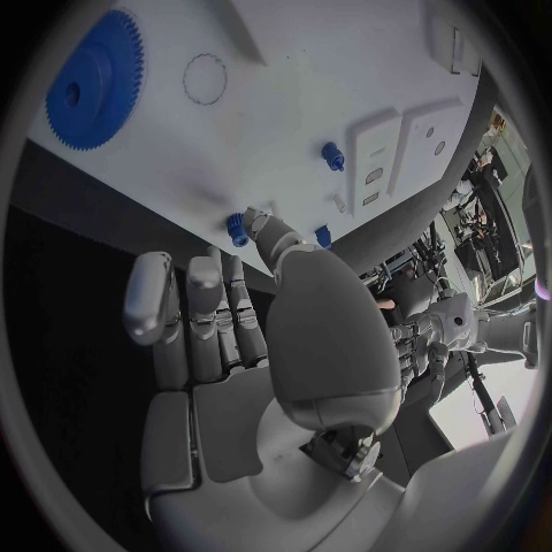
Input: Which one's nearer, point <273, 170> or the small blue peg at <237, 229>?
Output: point <273, 170>
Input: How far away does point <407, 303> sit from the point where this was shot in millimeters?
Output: 1221 mm
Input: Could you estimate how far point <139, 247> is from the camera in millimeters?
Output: 123 mm
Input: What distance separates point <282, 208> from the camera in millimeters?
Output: 152 mm
